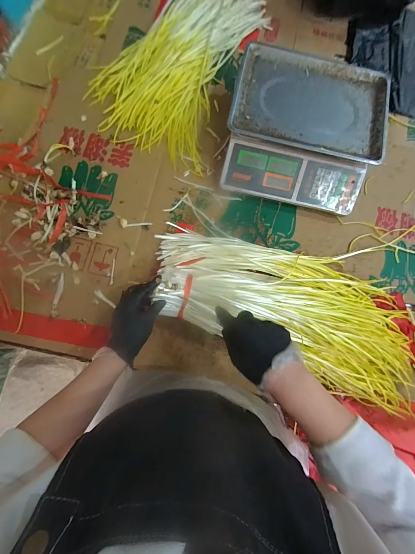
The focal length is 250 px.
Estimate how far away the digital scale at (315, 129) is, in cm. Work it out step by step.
Endpoints: (228, 116), (384, 151)
Physical span ≈ 38.7 cm
Span in the image = √((384 − 228)² + (151 − 116)²) = 160 px
Depth = focal length × physical span ÷ span in the image = 250 × 38.7 ÷ 160 = 60.5 cm
